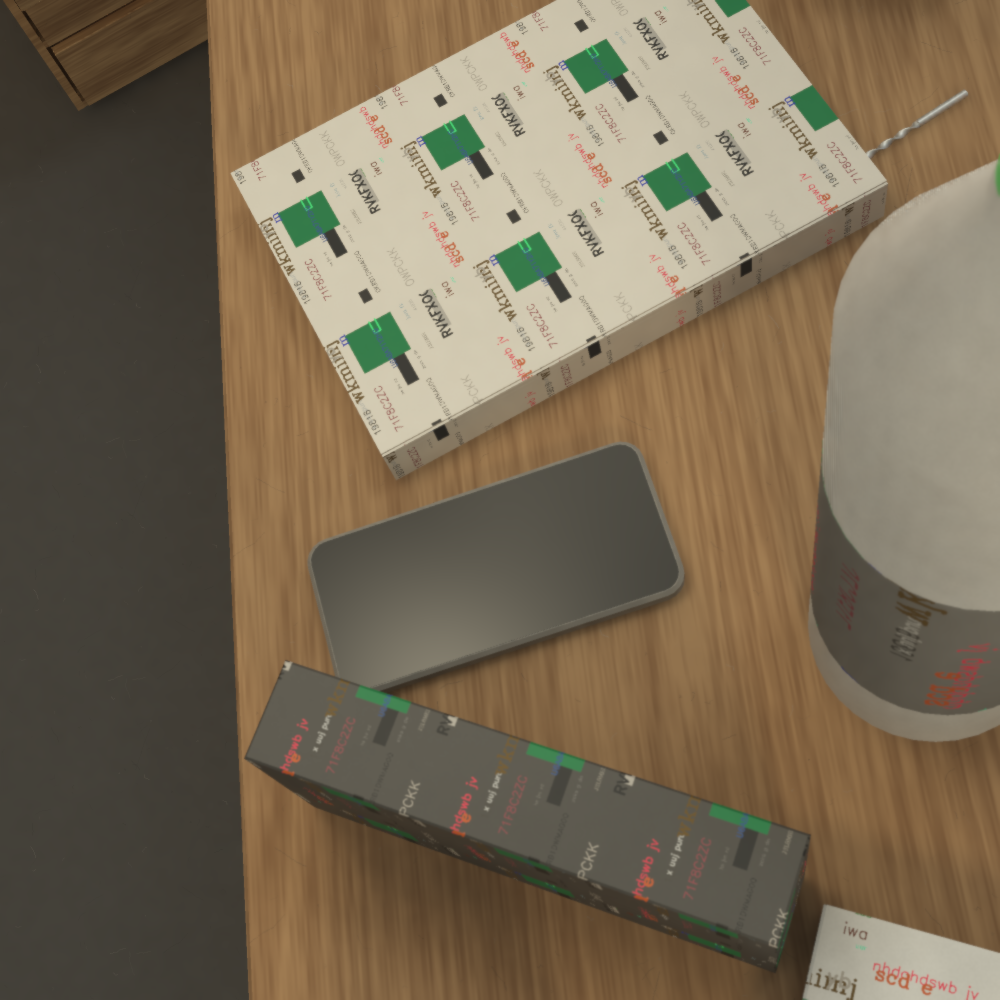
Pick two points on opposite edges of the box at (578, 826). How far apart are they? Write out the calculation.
Physical size: about 18.1 cm
Endpoints: (263, 713), (795, 904)
Apparent size = sqrt((795 - 263)^2 + (904 - 713)^2) = 565 px
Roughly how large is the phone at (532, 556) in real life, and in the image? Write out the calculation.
Physical size: about 14.1 cm
Endpoints: (323, 627), (663, 513)
Apparent size = sqrt((663 - 323)^2 + (627 - 513)^2) = 359 px
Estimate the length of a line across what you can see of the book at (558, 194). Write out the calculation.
Physical size: about 23.1 cm
Endpoints: (313, 326), (797, 66)
Apparent size = sqrt((797 - 313)^2 + (326 - 66)^2) = 549 px
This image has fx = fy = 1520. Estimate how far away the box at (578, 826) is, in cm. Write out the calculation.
Distance = focal length * physical size / apparent size = 1520 * 18.1 / 565 = 48.7 cm
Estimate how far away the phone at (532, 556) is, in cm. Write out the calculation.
Distance = focal length * physical size / apparent size = 1520 * 14.1 / 359 = 59.7 cm
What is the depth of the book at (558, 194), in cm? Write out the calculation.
Distance = focal length * physical size / apparent size = 1520 * 23.1 / 549 = 64.0 cm
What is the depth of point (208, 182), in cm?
162.9
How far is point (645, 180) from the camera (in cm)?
63.0
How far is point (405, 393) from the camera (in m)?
0.610
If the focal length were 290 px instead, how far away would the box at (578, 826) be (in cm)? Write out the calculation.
Distance = focal length * physical size / apparent size = 290 * 18.1 / 565 = 9.3 cm
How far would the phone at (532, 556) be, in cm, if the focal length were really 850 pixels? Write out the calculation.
Distance = focal length * physical size / apparent size = 850 * 14.1 / 359 = 33.4 cm
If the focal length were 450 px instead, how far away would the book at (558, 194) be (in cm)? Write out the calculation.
Distance = focal length * physical size / apparent size = 450 * 23.1 / 549 = 18.9 cm
